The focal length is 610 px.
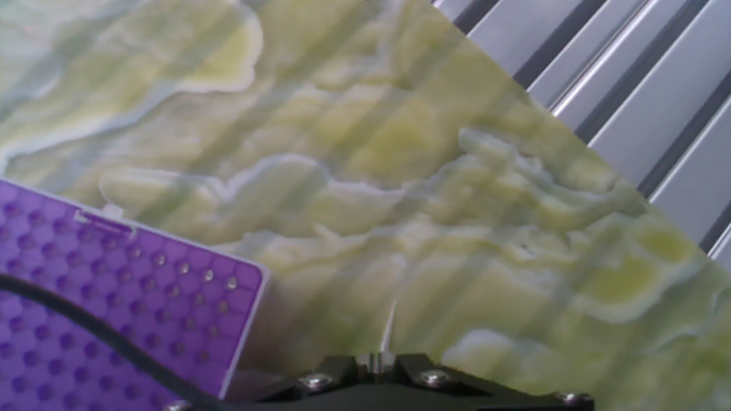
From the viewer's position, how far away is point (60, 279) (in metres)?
0.22

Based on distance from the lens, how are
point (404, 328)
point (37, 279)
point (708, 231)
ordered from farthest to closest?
point (708, 231) → point (404, 328) → point (37, 279)

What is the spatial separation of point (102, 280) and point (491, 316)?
0.16 m

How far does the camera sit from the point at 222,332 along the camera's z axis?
0.22 meters

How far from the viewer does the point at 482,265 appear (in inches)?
11.05

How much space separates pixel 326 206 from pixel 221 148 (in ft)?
0.18

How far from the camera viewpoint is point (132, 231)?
8.95 inches

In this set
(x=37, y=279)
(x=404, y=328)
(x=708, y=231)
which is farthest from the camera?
(x=708, y=231)

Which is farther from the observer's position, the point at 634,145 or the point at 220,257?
the point at 634,145

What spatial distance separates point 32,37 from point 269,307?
0.16 metres

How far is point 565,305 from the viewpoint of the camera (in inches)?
11.07

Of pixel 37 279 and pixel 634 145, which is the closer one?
pixel 37 279

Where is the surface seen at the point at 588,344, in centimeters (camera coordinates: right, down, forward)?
(10.1, 6.3, 27.9)

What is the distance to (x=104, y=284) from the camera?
0.22m

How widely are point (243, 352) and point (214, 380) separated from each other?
4.5cm

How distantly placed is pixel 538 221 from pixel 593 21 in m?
0.11

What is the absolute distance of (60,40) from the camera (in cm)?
28.0

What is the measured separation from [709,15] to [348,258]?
226 mm

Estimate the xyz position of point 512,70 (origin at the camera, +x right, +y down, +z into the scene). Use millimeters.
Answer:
(72, -66, 299)

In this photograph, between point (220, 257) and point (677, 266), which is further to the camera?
point (677, 266)

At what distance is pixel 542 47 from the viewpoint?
0.30 meters

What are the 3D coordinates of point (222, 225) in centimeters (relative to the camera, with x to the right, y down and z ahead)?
(-6.3, 0.9, 27.4)

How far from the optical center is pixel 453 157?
0.29m
